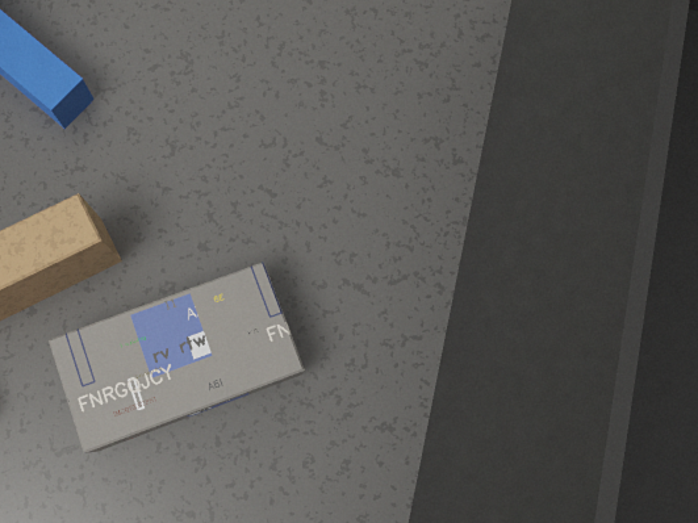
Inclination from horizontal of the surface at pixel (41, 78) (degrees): 0
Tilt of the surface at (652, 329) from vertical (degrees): 90
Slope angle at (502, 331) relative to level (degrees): 90
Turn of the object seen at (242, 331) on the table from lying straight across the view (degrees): 22
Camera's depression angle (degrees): 75
